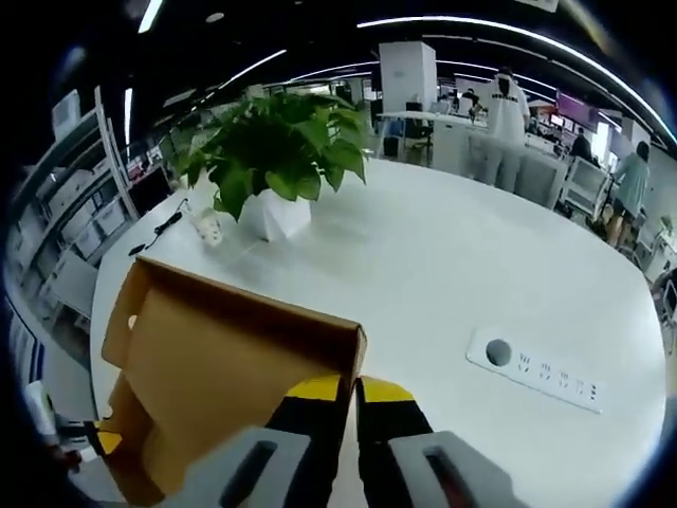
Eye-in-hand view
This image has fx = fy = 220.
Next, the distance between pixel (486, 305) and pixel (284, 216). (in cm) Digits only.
39.8
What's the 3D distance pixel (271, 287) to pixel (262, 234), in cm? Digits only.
15.6
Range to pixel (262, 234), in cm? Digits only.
46.1
